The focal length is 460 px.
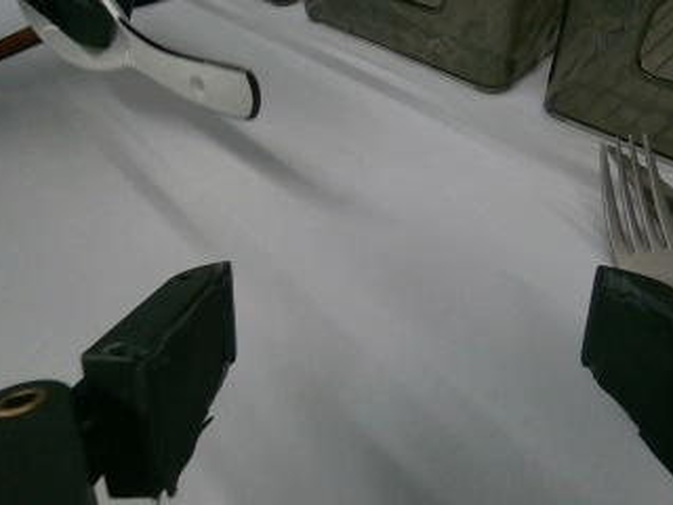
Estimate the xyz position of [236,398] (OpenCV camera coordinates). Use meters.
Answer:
(-0.030, 0.045, 0.142)

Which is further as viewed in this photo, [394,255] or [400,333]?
[394,255]

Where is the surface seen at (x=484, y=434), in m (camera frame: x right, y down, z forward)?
(0.041, 0.050, 0.123)

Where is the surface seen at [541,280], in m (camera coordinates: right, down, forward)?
(0.069, 0.010, 0.150)

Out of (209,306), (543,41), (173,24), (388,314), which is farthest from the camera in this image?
(173,24)

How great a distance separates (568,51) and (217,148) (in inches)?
6.29

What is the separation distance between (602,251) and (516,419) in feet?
0.229

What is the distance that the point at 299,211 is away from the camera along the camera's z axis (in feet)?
0.615

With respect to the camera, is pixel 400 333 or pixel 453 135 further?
pixel 453 135

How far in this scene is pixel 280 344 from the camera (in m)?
0.151

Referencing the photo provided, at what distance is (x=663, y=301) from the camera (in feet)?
0.231

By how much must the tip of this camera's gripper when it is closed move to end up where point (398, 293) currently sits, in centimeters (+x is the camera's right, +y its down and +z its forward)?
(0.6, 0.7, 4.4)

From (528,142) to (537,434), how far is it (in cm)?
12.5

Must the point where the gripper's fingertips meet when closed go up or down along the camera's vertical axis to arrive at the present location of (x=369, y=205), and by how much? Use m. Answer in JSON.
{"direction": "up", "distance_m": 0.026}

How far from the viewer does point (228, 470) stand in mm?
129

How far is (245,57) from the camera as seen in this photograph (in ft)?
0.901

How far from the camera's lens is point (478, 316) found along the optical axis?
14.6cm

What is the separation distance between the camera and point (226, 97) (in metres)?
0.170

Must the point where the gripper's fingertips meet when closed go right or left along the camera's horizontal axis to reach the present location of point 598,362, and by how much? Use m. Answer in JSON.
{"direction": "right", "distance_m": 0.035}

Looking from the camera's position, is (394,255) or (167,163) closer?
(394,255)

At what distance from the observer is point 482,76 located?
0.215 meters

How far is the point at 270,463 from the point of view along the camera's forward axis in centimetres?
12.8

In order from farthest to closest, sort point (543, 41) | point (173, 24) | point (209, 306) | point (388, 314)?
point (173, 24)
point (543, 41)
point (388, 314)
point (209, 306)

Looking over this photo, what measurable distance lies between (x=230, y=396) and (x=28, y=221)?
0.136 meters

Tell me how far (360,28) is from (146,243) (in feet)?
0.555

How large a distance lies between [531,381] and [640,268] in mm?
57

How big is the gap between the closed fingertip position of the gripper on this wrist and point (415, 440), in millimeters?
48
